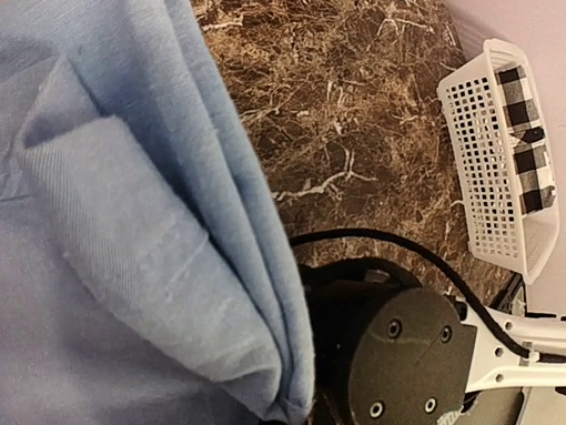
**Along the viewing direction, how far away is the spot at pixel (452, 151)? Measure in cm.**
53.0 cm.

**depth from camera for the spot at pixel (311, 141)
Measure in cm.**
35.9 cm or so.

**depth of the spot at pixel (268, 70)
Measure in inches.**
About 13.1 in from the camera.

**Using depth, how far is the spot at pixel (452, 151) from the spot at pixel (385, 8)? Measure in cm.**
Roughly 23.2 cm in a straight line.

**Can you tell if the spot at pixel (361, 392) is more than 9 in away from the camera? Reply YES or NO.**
NO.

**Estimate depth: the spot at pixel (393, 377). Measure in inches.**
I'd say 4.4 in.

